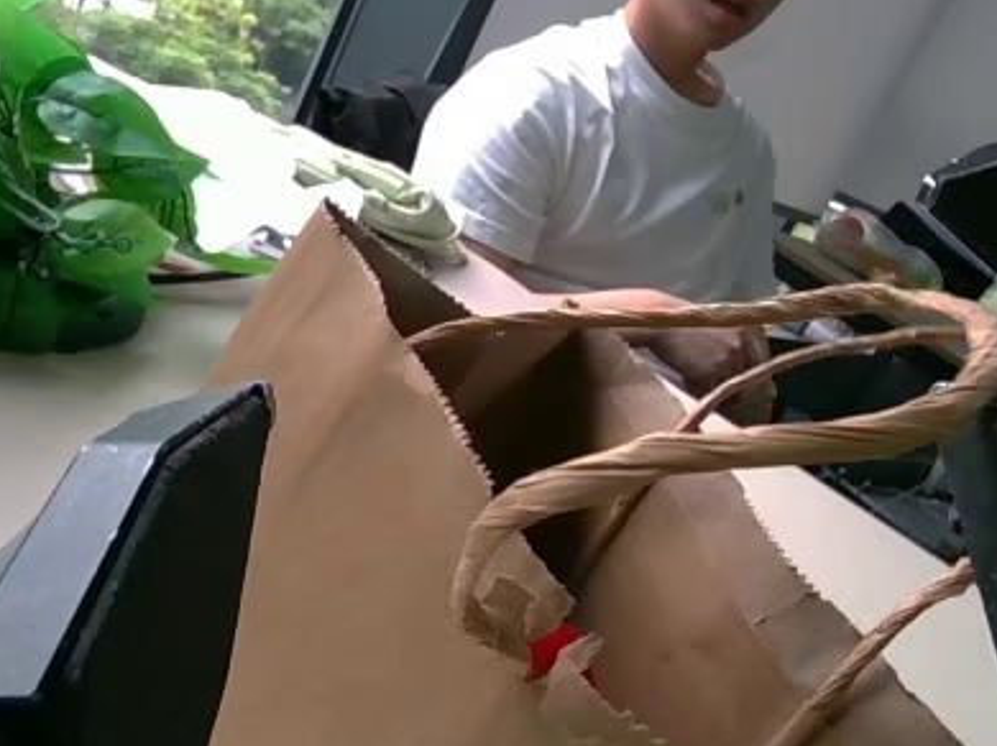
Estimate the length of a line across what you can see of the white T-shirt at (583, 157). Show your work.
True size ~ 37.5 cm
Endpoints: (417, 157), (773, 157)
Apparent size = 773 - 417 = 356 px
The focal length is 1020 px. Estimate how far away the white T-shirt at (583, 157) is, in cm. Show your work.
Depth = focal length * true size / apparent size = 1020 * 37.5 / 356 = 107.4 cm
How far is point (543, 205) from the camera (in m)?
0.97
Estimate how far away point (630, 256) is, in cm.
101.2
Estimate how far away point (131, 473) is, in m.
0.07
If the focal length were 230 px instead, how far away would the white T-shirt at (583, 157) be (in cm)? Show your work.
Depth = focal length * true size / apparent size = 230 * 37.5 / 356 = 24.2 cm
